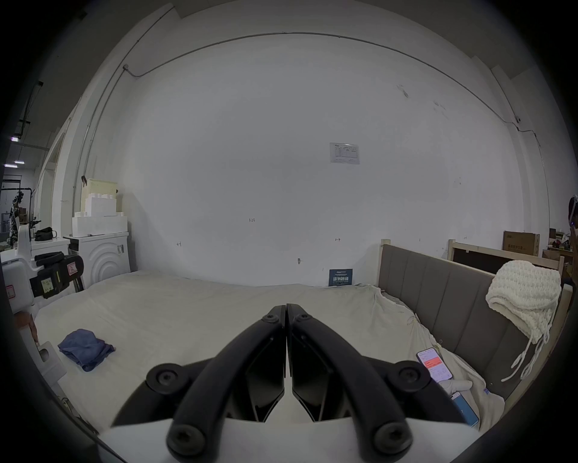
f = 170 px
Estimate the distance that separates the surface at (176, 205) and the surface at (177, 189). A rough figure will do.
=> 5 in.
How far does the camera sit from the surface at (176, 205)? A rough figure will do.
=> 48 in.
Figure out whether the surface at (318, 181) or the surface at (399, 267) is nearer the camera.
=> The surface at (399, 267).
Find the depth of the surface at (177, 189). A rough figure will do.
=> 47 in.
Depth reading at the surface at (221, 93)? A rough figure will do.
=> 45 in.
